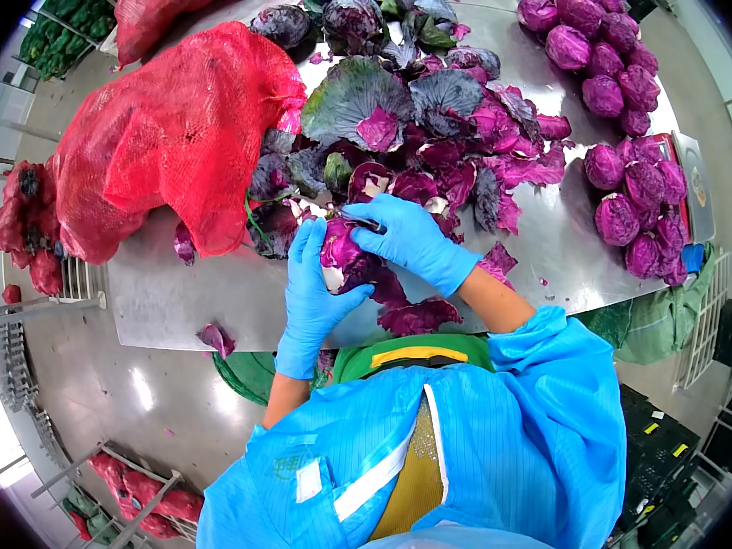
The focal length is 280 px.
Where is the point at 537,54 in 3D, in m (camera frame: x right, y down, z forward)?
(0.399, -0.512, 0.408)

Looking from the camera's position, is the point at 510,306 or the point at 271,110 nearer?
the point at 510,306

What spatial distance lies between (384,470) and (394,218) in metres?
0.246

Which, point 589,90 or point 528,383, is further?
point 589,90

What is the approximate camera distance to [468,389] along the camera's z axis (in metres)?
0.223

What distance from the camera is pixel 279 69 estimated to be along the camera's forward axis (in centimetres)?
39.9

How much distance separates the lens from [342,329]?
645mm

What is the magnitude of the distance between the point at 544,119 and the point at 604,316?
811 mm

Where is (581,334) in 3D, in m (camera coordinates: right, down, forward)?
(0.245, 0.070, 0.246)

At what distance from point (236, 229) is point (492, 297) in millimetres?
362

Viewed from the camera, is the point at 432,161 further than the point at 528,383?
Yes

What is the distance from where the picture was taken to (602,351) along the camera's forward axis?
219mm

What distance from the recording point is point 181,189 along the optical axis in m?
0.277

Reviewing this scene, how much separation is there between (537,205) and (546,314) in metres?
0.261

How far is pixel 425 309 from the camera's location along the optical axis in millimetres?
459

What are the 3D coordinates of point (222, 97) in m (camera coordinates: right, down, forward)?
(-0.213, -0.260, 0.315)

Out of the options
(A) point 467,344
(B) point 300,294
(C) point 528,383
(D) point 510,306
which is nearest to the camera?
(C) point 528,383

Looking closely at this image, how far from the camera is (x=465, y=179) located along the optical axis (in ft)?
1.368

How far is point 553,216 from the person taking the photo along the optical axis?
44.3cm

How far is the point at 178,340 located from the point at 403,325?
47.6cm

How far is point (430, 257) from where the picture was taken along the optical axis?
0.305m

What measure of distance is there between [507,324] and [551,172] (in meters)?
0.316

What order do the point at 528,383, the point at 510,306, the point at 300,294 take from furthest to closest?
the point at 300,294 > the point at 510,306 > the point at 528,383
